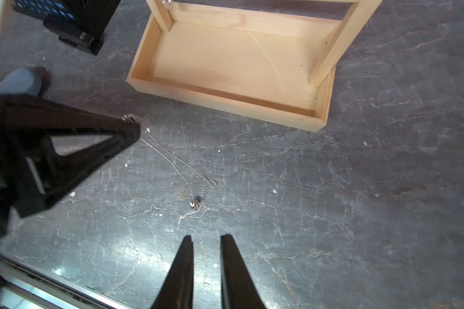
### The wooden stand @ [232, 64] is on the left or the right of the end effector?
Right.

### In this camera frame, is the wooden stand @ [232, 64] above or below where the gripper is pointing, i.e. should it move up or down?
Up.

